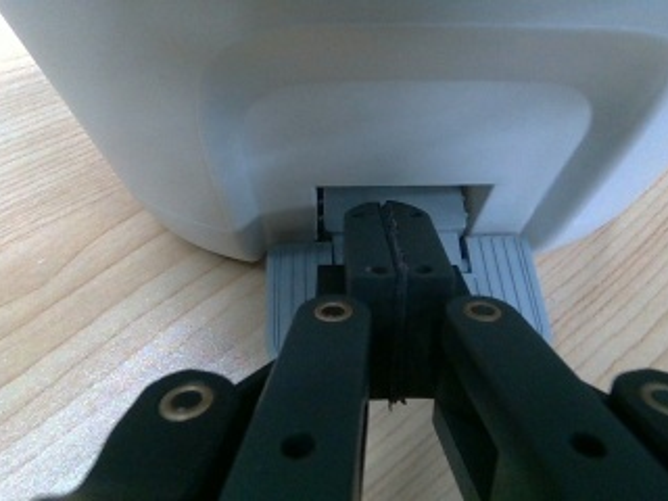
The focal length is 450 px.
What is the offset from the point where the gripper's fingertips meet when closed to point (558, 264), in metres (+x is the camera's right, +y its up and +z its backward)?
(0.050, -0.002, -0.017)

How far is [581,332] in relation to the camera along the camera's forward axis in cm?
11.7

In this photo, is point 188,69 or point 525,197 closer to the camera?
point 188,69

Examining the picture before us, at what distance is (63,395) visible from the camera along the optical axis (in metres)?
0.110

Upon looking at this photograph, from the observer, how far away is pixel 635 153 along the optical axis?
3.34 inches

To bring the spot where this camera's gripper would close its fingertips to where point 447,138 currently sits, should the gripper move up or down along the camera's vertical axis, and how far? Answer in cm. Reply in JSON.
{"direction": "up", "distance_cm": 2.4}

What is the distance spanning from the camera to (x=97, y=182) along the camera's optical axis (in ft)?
0.472

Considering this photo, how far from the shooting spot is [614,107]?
3.01 inches

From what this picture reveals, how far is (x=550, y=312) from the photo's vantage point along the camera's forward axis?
0.395 ft

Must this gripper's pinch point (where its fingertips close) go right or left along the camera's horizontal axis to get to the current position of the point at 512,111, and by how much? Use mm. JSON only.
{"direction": "right", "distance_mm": 18}

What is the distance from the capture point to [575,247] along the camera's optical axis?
131mm

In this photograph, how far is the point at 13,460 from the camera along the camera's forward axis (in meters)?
0.103

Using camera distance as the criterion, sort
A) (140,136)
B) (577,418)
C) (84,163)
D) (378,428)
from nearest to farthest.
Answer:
(577,418)
(140,136)
(378,428)
(84,163)

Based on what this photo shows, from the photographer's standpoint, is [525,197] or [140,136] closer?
[140,136]

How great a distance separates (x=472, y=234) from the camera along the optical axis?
0.113m

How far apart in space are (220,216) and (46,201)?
0.072 metres

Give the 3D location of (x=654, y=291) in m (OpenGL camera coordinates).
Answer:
(0.090, -0.011, -0.123)

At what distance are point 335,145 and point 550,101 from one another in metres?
0.040

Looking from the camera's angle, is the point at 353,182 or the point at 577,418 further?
the point at 353,182

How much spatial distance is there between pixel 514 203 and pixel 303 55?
0.223 feet

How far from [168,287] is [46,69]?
60 millimetres

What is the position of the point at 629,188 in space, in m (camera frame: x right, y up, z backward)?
(0.068, 0.014, -0.100)

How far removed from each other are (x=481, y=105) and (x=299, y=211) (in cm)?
5.0

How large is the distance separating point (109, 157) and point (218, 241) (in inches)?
1.21

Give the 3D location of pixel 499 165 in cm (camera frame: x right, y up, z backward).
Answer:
(3.6, 1.8, -9.7)

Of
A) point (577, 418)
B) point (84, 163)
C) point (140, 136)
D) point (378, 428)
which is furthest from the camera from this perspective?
point (84, 163)

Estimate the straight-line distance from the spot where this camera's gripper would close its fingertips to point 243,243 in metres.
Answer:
0.038
